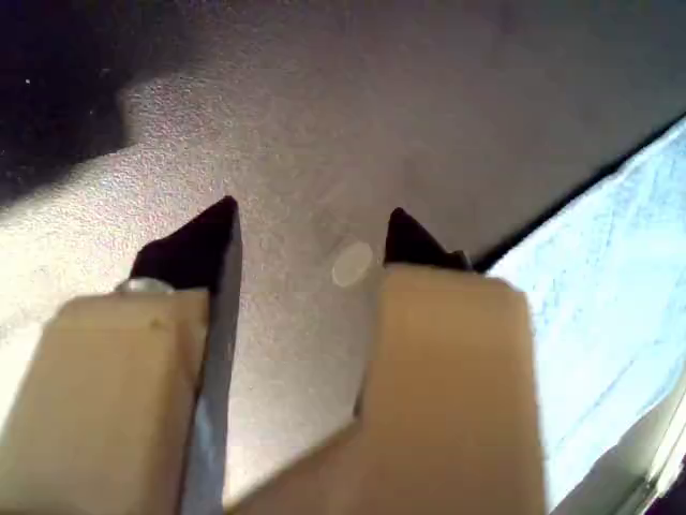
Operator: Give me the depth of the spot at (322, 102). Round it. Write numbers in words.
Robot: Twenty centimetres.
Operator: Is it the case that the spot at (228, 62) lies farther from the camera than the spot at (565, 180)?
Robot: No.
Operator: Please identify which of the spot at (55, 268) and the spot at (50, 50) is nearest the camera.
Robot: The spot at (50, 50).
